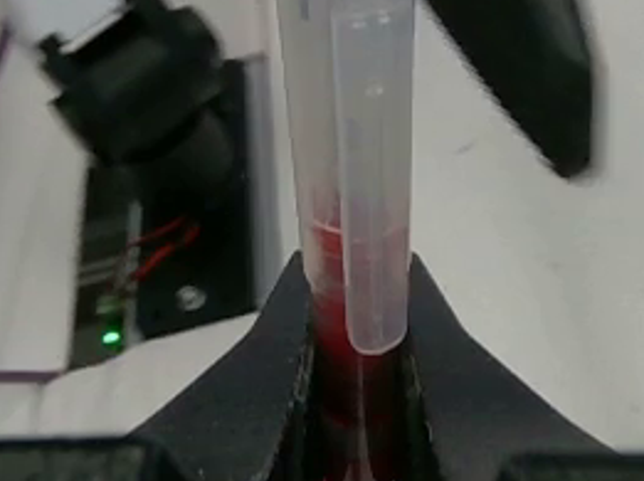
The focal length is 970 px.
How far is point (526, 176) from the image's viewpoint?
536mm

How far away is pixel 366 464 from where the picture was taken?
0.118 m

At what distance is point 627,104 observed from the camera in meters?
0.541

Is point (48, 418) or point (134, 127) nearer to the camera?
point (134, 127)

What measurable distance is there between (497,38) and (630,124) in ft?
1.557

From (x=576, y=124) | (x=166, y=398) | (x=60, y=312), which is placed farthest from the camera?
(x=60, y=312)

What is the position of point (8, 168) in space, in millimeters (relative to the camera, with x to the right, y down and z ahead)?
(-210, -49, 663)

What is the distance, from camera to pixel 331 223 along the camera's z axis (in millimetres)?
94

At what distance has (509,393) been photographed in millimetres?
91

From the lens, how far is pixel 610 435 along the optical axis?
1.451 feet

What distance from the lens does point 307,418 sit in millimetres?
86

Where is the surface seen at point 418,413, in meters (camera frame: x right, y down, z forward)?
(0.008, 0.015, 0.086)

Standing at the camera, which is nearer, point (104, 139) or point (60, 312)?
point (104, 139)

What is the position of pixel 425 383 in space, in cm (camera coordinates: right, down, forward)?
(1.0, 1.3, 9.3)

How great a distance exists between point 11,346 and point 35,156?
147 millimetres

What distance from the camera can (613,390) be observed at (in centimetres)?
45.3

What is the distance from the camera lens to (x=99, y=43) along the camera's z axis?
1.549 ft

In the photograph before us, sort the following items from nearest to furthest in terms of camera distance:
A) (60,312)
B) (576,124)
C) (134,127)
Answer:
1. (576,124)
2. (134,127)
3. (60,312)

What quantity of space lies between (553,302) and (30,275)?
0.314m

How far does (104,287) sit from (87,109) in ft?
0.443

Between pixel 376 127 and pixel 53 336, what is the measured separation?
51.7 centimetres

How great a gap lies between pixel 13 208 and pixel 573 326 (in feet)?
1.206

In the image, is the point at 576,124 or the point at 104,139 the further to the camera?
the point at 104,139
